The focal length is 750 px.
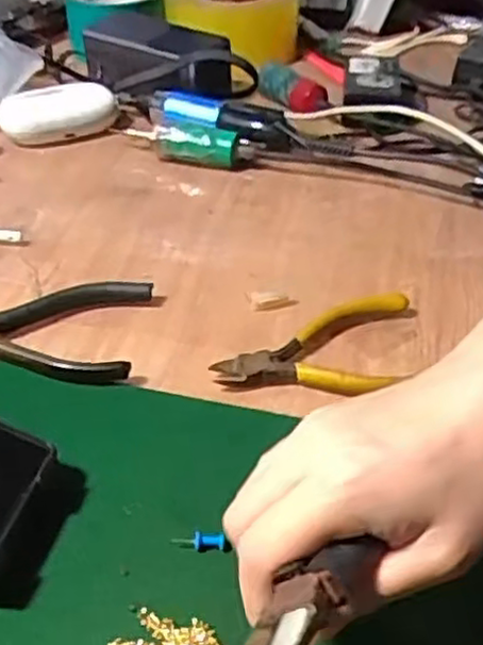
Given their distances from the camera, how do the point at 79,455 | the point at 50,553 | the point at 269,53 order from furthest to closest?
the point at 269,53 → the point at 79,455 → the point at 50,553

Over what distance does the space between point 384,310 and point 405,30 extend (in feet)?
1.571

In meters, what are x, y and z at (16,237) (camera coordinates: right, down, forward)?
(-0.148, -0.053, 0.498)

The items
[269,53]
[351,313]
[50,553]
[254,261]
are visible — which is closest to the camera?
[50,553]

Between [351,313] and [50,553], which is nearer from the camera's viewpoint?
[50,553]

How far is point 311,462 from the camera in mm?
236

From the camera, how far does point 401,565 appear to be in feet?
0.755

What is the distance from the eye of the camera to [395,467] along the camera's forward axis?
224mm

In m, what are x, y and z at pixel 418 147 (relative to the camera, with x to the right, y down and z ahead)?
(0.135, -0.130, 0.612)

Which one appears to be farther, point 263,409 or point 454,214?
point 454,214

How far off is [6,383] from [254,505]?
202mm

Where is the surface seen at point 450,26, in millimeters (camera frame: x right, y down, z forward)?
(207, -289, 814)

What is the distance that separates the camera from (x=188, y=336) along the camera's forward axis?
1.413 feet

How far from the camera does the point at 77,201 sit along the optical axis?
0.547 metres

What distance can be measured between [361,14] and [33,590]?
0.681m

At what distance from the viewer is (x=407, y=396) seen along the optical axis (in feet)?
0.815

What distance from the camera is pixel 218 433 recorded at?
0.368 m

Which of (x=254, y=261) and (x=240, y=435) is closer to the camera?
(x=240, y=435)

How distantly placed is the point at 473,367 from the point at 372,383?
5.47 inches

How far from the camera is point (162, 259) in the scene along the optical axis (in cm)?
48.5

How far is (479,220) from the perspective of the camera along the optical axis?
1.764ft

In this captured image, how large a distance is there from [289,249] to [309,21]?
0.398 m

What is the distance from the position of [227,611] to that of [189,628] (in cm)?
1.8
